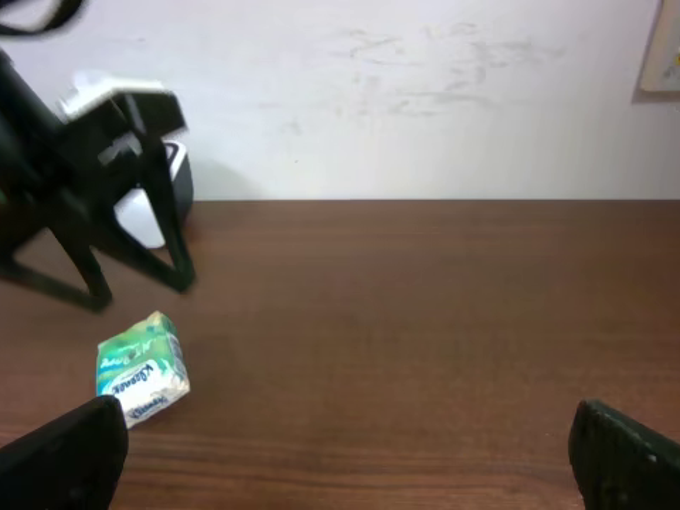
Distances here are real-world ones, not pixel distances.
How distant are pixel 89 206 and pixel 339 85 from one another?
0.424 m

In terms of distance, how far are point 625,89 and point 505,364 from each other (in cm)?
41.7

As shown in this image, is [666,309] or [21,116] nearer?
[21,116]

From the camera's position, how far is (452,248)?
506 millimetres

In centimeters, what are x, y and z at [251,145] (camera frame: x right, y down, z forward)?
(-11.6, -14.4, 60.4)

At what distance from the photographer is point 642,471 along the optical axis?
0.235 ft

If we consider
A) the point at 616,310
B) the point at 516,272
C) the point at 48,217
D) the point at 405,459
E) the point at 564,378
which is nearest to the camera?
the point at 48,217

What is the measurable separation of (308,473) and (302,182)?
1.386ft

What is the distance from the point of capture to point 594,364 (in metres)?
0.345

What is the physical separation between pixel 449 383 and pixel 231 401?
0.513ft

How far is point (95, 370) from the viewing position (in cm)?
35.4

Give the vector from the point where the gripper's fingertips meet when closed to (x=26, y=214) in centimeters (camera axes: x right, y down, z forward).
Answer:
(-13.4, -5.2, 10.1)

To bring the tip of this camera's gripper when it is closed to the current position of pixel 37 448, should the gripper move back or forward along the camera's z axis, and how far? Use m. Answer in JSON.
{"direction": "back", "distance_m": 0.025}

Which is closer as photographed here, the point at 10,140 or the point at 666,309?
the point at 10,140

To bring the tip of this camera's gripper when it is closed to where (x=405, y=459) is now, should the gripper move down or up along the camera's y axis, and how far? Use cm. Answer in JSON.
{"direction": "down", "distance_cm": 9.1}

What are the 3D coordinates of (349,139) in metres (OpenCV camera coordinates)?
(0.012, -0.150, 0.595)

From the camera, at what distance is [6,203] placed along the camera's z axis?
0.193 m

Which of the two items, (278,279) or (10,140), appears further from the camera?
(278,279)

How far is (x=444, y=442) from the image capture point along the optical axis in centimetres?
29.0

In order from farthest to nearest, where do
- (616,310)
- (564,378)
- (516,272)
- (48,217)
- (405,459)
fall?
(516,272)
(616,310)
(564,378)
(405,459)
(48,217)

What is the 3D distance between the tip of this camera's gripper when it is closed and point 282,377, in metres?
0.258

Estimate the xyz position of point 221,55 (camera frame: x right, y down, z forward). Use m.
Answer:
(-0.142, -0.239, 0.550)

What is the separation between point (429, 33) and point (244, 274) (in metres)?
0.348

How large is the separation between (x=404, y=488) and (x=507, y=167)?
46.3 centimetres

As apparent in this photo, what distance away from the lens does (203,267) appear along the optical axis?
0.485m

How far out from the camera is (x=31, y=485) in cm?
6.9

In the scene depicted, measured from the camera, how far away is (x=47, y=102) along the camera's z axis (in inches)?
23.04
